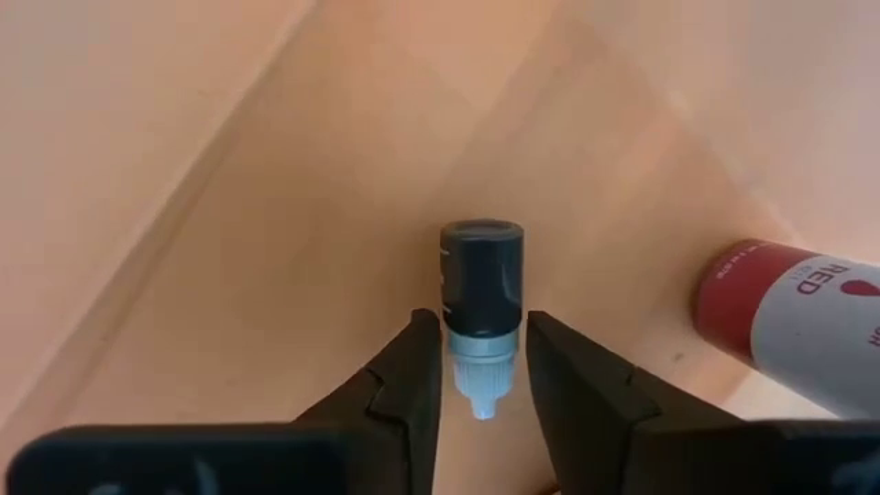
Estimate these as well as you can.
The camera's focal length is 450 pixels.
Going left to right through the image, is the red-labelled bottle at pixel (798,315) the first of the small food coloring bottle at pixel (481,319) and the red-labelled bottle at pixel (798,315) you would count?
no
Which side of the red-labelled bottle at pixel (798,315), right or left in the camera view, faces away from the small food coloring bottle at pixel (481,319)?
right
